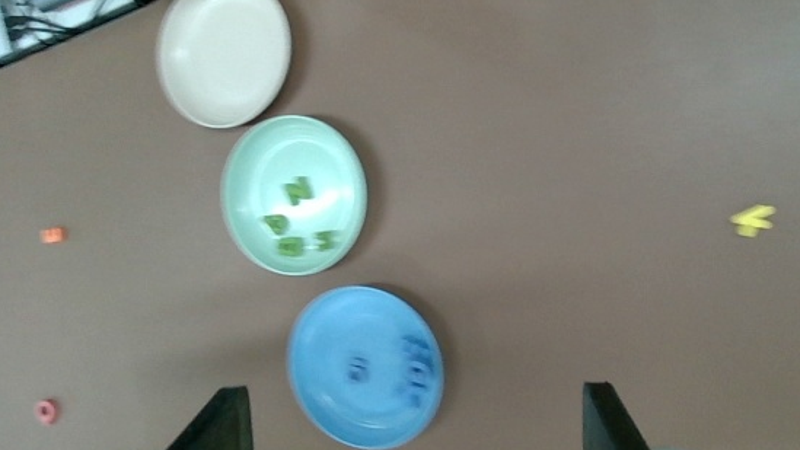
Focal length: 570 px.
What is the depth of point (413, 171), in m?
0.68
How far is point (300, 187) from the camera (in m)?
0.71
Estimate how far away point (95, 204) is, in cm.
82.4
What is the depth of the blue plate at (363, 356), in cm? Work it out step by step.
Real size ≈ 19.5 cm
Opposite edges: (365, 287), (365, 449)
Apparent size = 449 - 287 = 162 px
Depth = focal length * real size / apparent size = 570 * 19.5 / 162 = 68.6 cm
